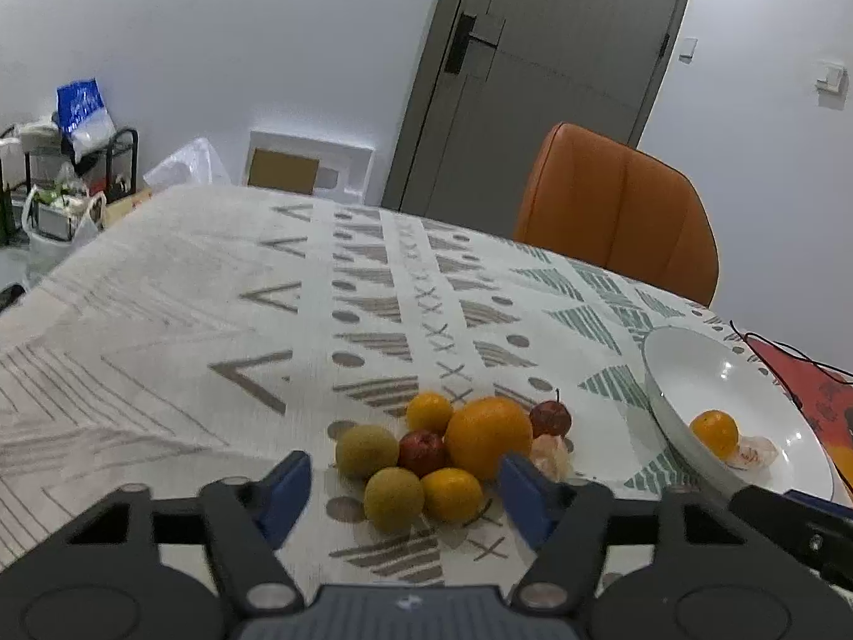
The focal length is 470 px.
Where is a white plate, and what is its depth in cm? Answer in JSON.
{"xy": [692, 374], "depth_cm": 35.4}
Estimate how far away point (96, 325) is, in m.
0.229
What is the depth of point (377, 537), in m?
0.183
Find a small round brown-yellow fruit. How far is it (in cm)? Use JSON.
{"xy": [394, 492], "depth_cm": 18.4}
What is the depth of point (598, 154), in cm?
72.1
